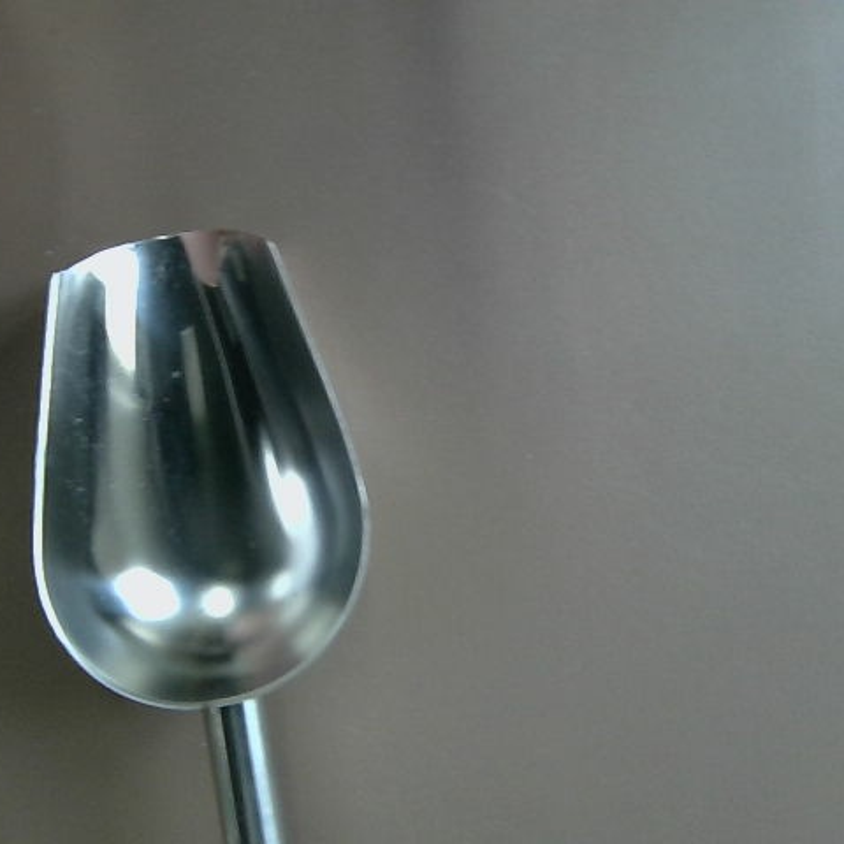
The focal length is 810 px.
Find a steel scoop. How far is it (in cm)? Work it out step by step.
Position in the image: (201, 502)
Opposite edges: (35, 531), (364, 541)
Size in the image = √((364 - 35)² + (541 - 531)²) = 329 px
Physical size ≈ 9.7 cm
Distance from the camera = focal length × physical size / size in the image = 810 × 9.7 / 329 = 23.9 cm
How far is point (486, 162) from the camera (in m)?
0.270
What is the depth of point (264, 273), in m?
0.250
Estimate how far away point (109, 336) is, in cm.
25.1
